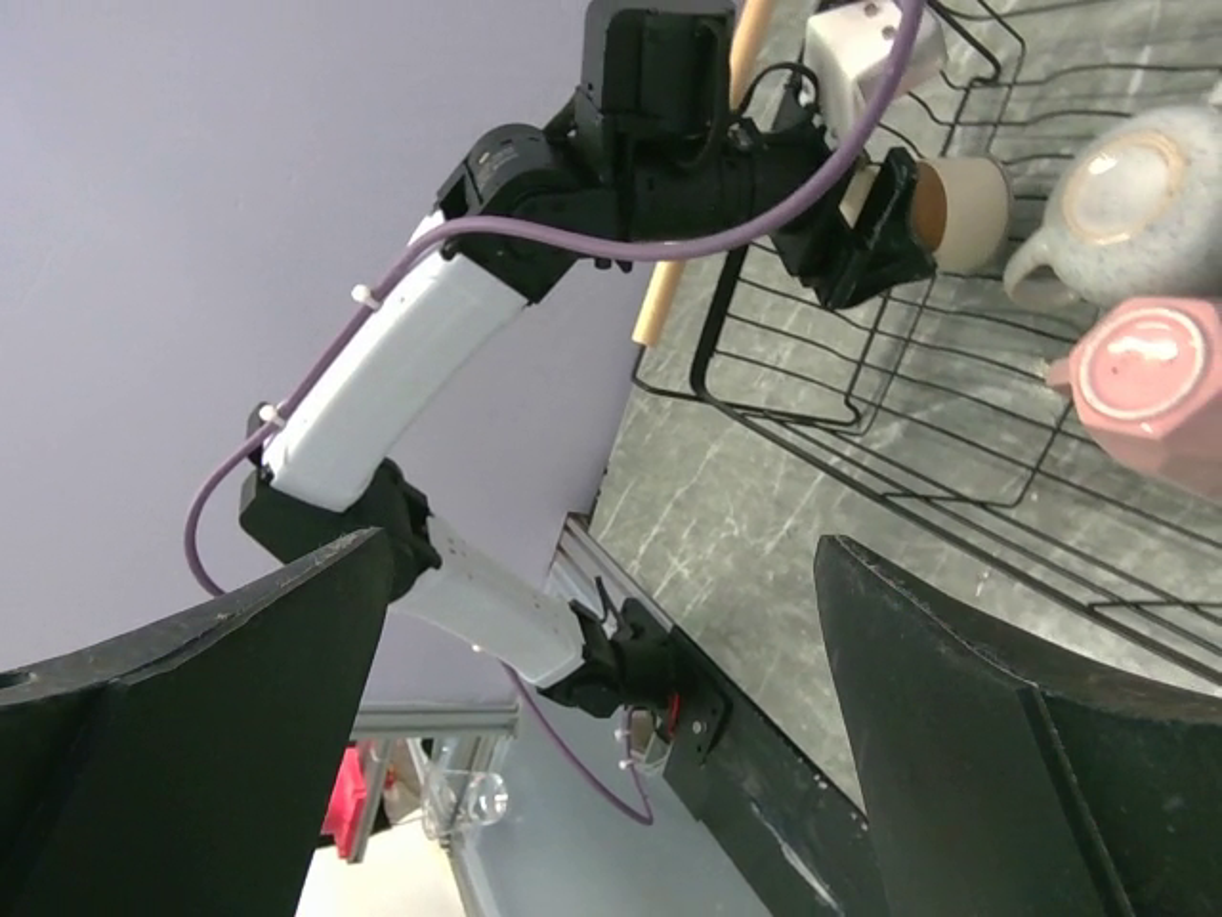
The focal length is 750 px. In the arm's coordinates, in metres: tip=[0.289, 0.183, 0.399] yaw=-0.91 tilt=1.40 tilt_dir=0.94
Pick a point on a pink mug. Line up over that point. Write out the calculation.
Pink mug: at (1142, 373)
Spot straight below the gripper: right of the picture
Offset right in the picture ~ 0.010 m, after correcting for the viewing angle (in raw pixels, the point is left of the landing spot)
Offset up in the picture ~ 0.105 m
Picture right, in the arm's axes = (cos(yaw), sin(yaw)) = (cos(-0.91), sin(-0.91)) = (0.614, -0.790)
Picture up, in the arm's axes = (-sin(yaw), cos(yaw)) = (0.790, 0.614)
Move = offset right * picture right + offset up * picture up = 0.010 * (0.614, -0.790) + 0.105 * (0.790, 0.614) = (0.089, 0.057) m
Target = tip + move = (0.289, 0.183) + (0.089, 0.057) = (0.378, 0.240) m
Distance to move = sqrt(0.089**2 + 0.057**2) = 0.106 m
Lined up to begin with (within 0.02 m)? 0.106 >= 0.02, so no
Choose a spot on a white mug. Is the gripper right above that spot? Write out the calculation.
White mug: at (1131, 228)
Spot straight below the gripper: right of the picture
Offset right in the picture ~ 0.012 m, after correcting for the viewing angle (in raw pixels, the point is left of the landing spot)
Offset up in the picture ~ 0.185 m
Picture right, in the arm's axes = (cos(yaw), sin(yaw)) = (cos(-0.91), sin(-0.91)) = (0.614, -0.790)
Picture up, in the arm's axes = (-sin(yaw), cos(yaw)) = (0.790, 0.614)
Move = offset right * picture right + offset up * picture up = 0.012 * (0.614, -0.790) + 0.185 * (0.790, 0.614) = (0.154, 0.104) m
Target = tip + move = (0.289, 0.183) + (0.154, 0.104) = (0.443, 0.287) m
Distance to move = sqrt(0.154**2 + 0.104**2) = 0.186 m
Lined up (within 0.02 m)? 0.186 >= 0.02, so no
